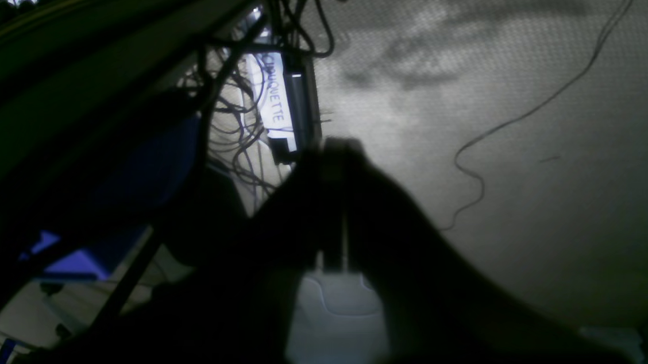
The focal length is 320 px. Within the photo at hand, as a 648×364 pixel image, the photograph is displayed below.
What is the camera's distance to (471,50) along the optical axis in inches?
22.91

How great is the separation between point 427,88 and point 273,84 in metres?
0.310

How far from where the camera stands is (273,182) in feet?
2.628

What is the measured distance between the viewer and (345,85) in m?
0.642

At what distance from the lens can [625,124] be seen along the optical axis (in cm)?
64.9

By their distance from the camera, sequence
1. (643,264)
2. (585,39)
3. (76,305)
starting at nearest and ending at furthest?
(585,39), (643,264), (76,305)

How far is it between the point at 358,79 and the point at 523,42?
31.3 centimetres

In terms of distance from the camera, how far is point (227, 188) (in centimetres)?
80.2

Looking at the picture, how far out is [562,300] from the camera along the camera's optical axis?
1.076 meters

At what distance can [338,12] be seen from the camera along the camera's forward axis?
55.9 centimetres

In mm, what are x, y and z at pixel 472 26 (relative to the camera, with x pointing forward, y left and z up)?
(555, -270, 283)

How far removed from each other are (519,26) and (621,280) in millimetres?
986

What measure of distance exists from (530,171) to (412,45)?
17.28 inches

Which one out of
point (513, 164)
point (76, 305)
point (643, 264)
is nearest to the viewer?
point (513, 164)

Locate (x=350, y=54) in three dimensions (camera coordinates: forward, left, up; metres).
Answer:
(0.603, -0.052, 0.245)

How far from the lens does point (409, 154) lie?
0.735 meters

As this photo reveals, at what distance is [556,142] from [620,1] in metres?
0.287

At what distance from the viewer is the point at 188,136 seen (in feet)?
0.627

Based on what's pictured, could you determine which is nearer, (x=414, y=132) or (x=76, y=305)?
(x=414, y=132)

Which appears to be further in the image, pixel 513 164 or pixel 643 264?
pixel 643 264

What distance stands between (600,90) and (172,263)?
1188 mm

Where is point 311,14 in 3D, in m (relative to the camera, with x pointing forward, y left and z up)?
(0.564, 0.021, 0.301)
